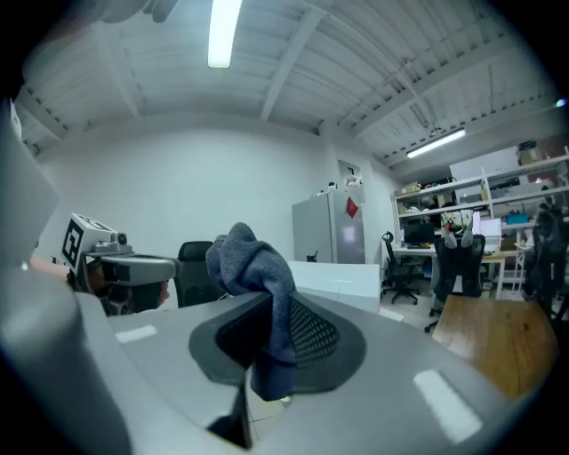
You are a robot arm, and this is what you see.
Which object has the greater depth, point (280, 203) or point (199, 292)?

point (280, 203)

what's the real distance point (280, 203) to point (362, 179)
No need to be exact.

about 4 ft

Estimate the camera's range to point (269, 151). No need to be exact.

about 5 ft

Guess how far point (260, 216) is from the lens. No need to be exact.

about 5 ft

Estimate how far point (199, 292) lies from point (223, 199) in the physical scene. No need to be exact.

about 3 ft

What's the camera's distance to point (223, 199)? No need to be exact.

about 4 ft

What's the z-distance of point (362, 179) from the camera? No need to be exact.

about 6 ft

